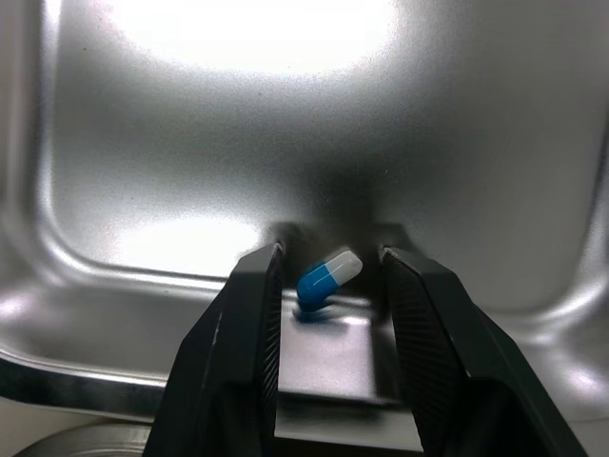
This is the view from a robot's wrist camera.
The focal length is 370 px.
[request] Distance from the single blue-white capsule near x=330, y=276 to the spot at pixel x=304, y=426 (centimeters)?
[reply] 3.8
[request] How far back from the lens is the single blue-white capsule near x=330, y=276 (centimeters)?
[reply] 10.5
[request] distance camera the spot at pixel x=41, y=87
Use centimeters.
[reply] 10.1
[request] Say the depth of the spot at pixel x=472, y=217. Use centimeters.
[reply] 10.5
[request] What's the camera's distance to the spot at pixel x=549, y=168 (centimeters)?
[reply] 10.3
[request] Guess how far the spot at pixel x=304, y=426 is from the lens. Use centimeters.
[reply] 8.7
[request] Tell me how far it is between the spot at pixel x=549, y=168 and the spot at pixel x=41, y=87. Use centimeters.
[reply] 14.2
